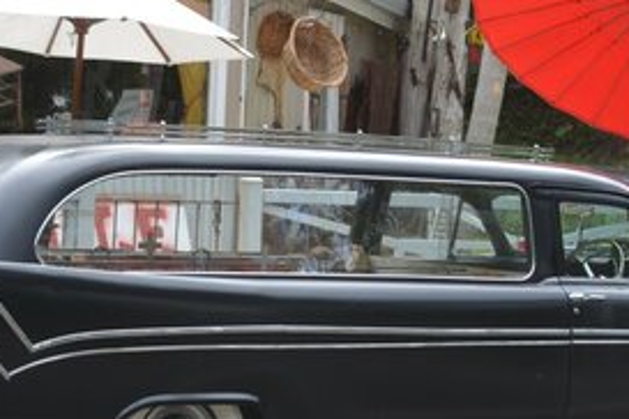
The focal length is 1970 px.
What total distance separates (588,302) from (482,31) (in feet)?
14.5

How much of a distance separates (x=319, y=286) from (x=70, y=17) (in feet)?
13.5

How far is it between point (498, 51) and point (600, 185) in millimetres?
3977

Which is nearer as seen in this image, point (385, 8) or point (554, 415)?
point (554, 415)

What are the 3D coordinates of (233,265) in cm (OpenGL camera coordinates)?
(-34, -24, -848)

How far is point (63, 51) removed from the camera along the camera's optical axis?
13.5 m

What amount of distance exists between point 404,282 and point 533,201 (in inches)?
33.6

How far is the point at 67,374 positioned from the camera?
7912 mm

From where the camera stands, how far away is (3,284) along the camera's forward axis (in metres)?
7.76

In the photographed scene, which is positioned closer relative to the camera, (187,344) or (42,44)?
(187,344)

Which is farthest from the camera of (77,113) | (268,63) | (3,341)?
(268,63)

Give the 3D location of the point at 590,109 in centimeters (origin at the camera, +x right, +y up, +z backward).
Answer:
(195, 71, -1385)

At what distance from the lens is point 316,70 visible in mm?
17018

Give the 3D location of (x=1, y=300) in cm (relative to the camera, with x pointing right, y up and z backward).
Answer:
(-121, -35, -776)

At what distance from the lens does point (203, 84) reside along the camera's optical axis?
684 inches

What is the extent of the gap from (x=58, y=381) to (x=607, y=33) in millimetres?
6381

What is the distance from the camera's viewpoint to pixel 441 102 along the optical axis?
59.3 ft

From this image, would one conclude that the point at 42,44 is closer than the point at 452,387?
No

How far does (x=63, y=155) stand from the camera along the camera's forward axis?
817cm

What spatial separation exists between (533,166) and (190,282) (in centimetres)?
196

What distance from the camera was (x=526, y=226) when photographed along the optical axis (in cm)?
921

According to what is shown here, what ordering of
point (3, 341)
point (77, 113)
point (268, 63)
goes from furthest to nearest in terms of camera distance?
point (268, 63), point (77, 113), point (3, 341)

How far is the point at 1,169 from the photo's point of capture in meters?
8.16
